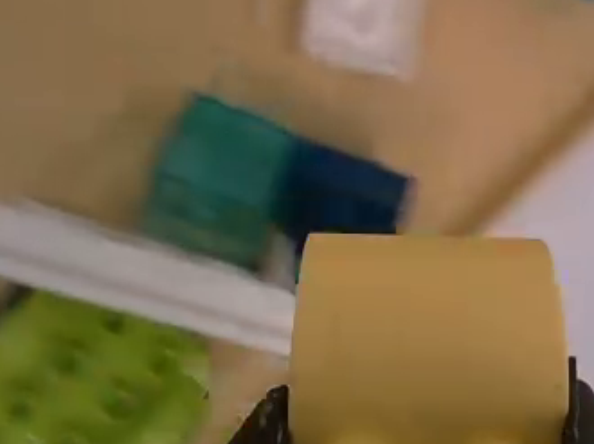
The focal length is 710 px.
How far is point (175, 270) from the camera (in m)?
0.168
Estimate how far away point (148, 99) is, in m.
0.203
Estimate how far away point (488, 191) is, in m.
0.229
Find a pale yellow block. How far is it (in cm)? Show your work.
Position in the image: (427, 358)
Edges: (290, 417), (564, 417)
Size in pixels = 564 − 290 = 274 px
True size ≈ 3.1 cm
Distance from the camera = focal length × true size / size in pixels = 710 × 3.1 / 274 = 8.0 cm
